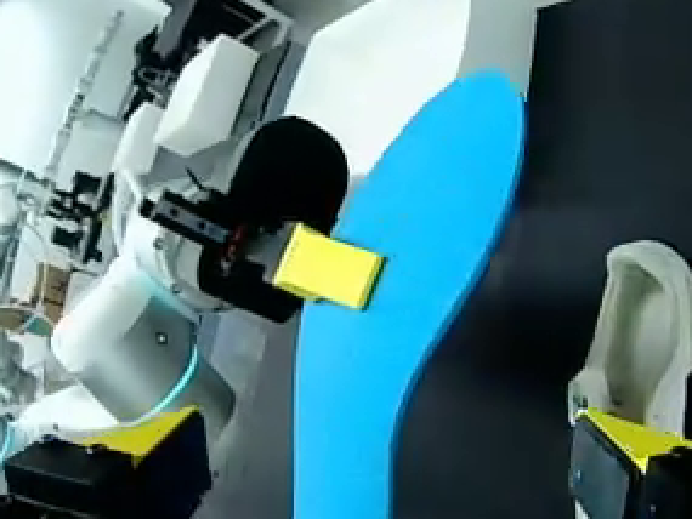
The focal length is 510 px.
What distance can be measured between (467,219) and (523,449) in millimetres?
401

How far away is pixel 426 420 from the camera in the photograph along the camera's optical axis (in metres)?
0.59

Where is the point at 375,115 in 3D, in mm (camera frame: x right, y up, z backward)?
(34, 176, -604)

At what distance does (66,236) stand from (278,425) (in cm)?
350.6

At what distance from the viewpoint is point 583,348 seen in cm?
45.8

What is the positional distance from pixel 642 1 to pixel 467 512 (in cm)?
64.0

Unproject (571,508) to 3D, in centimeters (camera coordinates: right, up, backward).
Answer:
(20.9, -24.2, -41.2)

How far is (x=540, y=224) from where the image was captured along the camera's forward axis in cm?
54.0

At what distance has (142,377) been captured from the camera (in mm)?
373

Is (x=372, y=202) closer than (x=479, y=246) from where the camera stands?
No

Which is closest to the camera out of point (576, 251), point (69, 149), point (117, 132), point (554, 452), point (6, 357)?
point (554, 452)

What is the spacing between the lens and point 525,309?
1.726ft

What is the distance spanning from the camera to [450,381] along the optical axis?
582 mm

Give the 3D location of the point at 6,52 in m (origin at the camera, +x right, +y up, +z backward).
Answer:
(-3.169, 1.821, -3.635)

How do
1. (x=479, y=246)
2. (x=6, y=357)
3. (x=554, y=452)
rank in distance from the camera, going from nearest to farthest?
(x=479, y=246)
(x=554, y=452)
(x=6, y=357)

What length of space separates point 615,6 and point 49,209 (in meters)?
1.62

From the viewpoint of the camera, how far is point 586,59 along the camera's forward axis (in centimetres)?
54.1

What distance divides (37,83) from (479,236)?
16.128ft

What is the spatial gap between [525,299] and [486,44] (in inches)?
11.69

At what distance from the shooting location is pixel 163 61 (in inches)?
126.82

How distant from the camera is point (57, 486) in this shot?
0.07 m

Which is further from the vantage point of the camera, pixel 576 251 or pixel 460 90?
pixel 576 251
